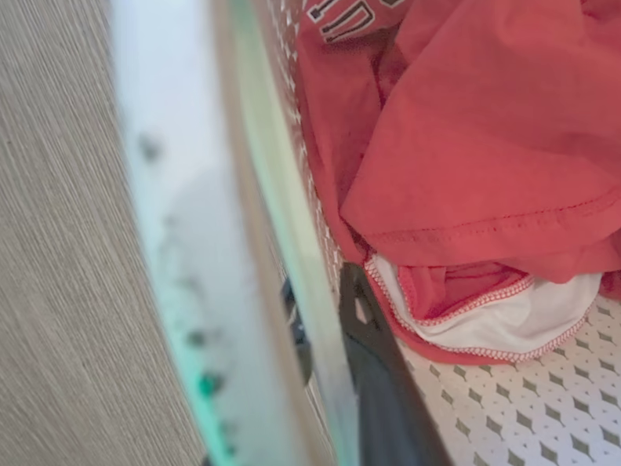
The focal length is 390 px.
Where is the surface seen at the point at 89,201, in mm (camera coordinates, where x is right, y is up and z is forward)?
(-129, 19, 231)

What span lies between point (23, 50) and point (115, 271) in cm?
13.2

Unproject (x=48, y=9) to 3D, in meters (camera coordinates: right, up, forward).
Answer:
(-0.142, 0.121, 0.208)

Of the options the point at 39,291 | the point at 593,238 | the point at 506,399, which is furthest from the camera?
the point at 39,291

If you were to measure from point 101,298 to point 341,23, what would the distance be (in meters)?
0.21

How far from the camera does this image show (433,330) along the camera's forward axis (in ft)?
0.52

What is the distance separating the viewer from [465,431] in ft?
0.48

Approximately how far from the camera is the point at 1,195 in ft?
0.75

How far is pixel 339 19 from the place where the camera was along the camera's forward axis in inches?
5.78

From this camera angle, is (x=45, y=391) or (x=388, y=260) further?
(x=45, y=391)

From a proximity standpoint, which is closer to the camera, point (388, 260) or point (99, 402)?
point (388, 260)

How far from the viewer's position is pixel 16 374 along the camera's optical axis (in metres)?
0.26

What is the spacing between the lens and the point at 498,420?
0.489ft

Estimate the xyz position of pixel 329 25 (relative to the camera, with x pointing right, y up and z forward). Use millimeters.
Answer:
(8, 82, 148)

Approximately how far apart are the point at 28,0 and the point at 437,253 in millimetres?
248

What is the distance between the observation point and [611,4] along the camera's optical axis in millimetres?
131

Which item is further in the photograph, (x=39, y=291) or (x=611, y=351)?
(x=39, y=291)

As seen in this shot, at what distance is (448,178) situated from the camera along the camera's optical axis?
0.14 meters

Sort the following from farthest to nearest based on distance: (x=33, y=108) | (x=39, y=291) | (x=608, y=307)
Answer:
(x=39, y=291)
(x=33, y=108)
(x=608, y=307)

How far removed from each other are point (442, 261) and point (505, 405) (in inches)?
2.67

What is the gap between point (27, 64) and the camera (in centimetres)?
21.3

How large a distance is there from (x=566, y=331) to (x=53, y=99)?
0.29 m

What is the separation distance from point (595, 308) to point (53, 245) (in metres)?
0.30
